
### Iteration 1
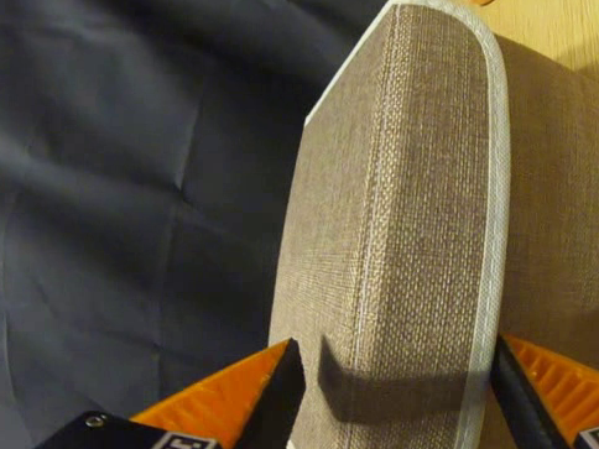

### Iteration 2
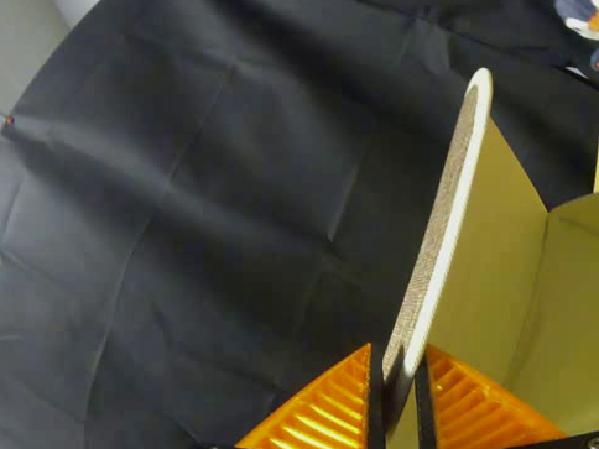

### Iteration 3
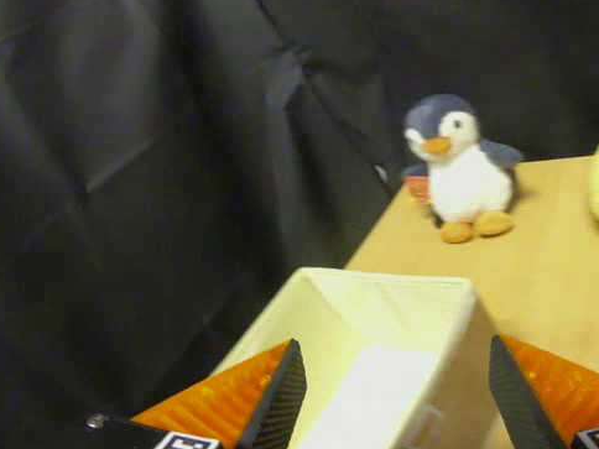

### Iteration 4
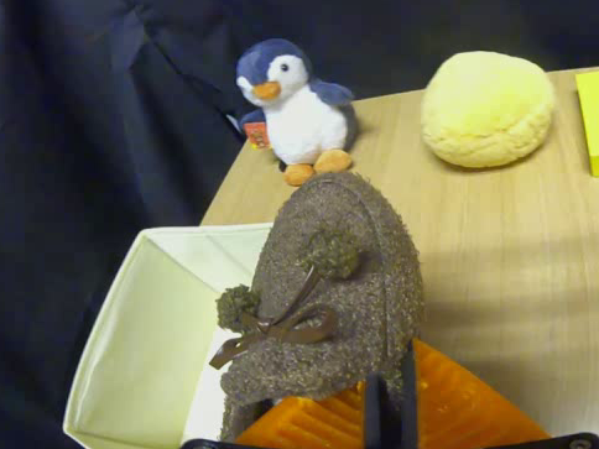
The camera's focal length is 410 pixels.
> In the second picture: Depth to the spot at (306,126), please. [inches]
About 34.7 inches.

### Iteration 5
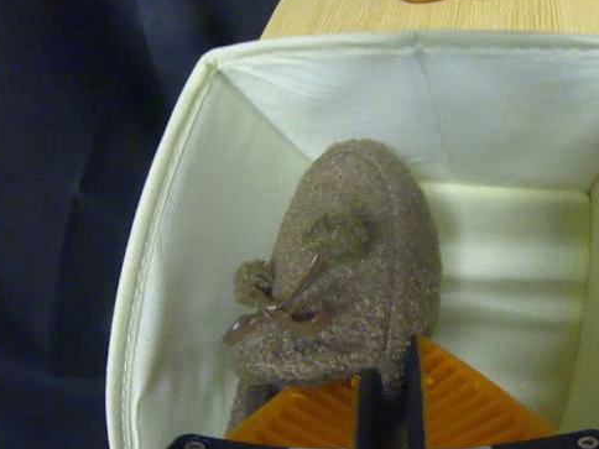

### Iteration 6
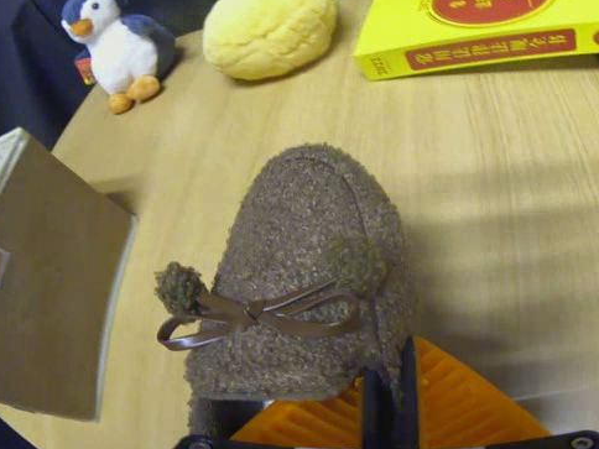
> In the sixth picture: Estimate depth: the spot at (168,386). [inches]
Close to 12.3 inches.
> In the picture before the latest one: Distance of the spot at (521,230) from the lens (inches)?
That's 9.0 inches.
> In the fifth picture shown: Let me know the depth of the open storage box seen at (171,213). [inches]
About 6.4 inches from the camera.
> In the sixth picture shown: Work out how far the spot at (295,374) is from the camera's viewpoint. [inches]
About 4.6 inches from the camera.
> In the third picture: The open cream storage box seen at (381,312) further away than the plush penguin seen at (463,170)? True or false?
false
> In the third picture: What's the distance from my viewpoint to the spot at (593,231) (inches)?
Looks like 16.7 inches.
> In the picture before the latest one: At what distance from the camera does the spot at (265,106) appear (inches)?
I'd estimate 8.0 inches.
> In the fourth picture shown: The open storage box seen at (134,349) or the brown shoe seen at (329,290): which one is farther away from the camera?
The open storage box is the more distant one.
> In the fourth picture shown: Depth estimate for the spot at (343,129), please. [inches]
Approximately 22.5 inches.
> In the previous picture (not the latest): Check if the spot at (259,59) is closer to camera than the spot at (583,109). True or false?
false
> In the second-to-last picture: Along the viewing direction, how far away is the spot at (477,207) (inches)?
The camera is 9.6 inches from the spot at (477,207).
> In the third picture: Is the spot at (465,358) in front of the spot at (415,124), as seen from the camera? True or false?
true
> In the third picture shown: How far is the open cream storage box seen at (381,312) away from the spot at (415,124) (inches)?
Estimated: 11.7 inches.
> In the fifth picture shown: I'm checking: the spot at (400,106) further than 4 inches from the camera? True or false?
true
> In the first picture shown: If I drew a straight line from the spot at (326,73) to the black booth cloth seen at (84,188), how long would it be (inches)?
My estimate is 24.4 inches.
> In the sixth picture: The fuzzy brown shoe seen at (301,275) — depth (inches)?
5.7 inches.
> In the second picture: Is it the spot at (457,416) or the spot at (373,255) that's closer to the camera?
The closer one is the spot at (457,416).
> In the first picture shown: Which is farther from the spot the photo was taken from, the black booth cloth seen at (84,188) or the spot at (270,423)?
The black booth cloth seen at (84,188).
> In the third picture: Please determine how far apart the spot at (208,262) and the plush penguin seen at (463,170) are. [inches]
Estimated: 23.7 inches.
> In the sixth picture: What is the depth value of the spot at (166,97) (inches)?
Estimated at 21.6 inches.
